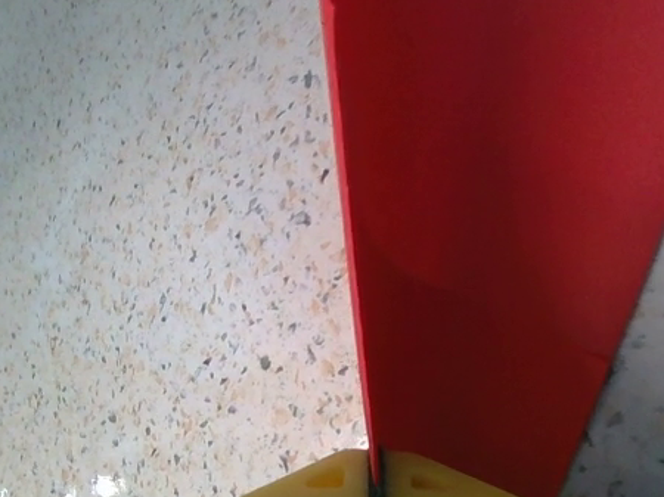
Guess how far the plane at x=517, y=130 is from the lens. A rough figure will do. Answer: 4 in.
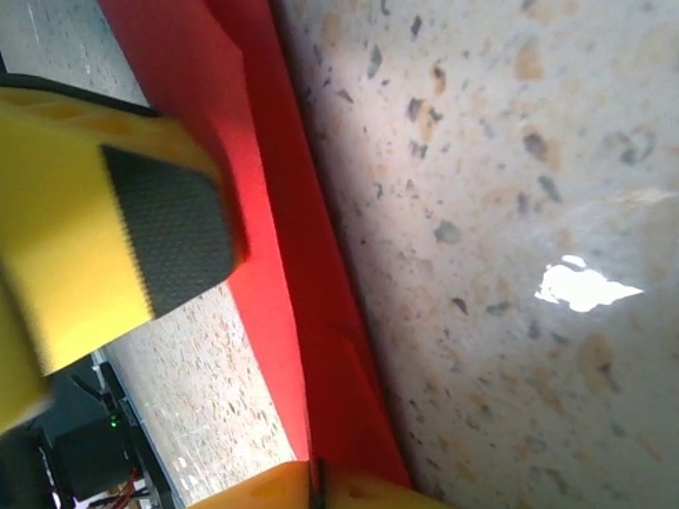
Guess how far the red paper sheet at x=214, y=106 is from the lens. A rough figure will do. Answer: 3 in.
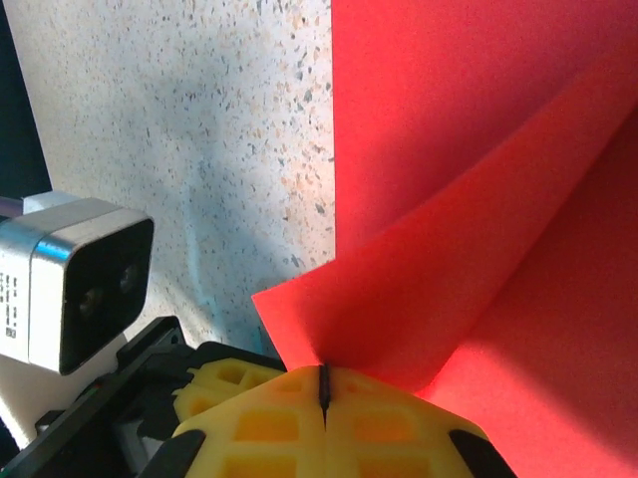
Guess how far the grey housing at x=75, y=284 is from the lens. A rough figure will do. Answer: 4 in.
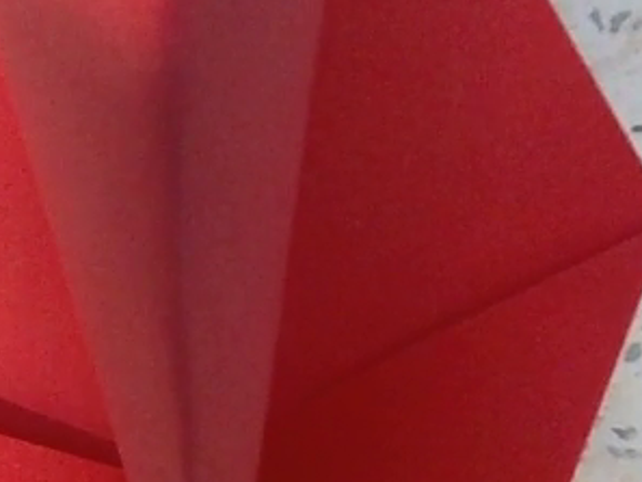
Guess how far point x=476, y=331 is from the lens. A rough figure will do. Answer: 4 in.
